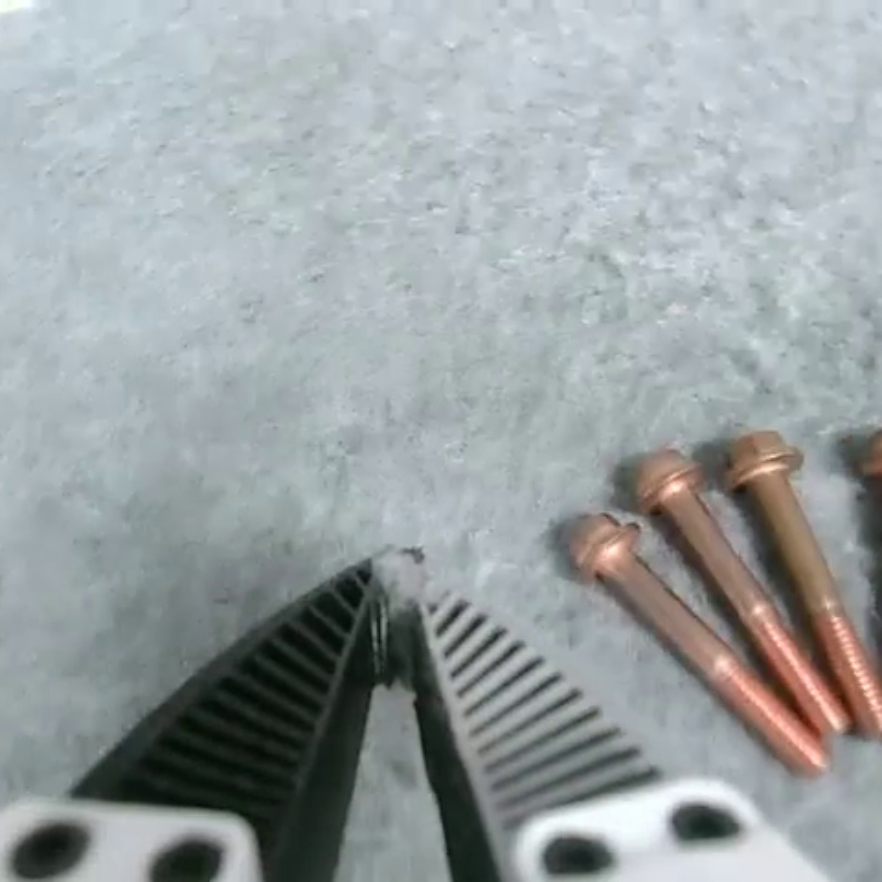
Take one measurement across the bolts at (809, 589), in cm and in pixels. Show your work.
Physical span ≈ 7.1 cm
Edge pixels: (751, 434), (863, 732)
Span in the image = √((863 − 751)² + (732 − 434)²) = 318 px
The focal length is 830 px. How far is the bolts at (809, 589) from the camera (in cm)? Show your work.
Depth = focal length × physical span ÷ span in the image = 830 × 7.1 ÷ 318 = 18.5 cm
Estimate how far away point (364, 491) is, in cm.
24.4
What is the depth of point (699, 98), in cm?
28.3
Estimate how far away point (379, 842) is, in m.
0.195
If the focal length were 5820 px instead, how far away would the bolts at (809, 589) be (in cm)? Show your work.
Depth = focal length × physical span ÷ span in the image = 5820 × 7.1 ÷ 318 = 129.9 cm
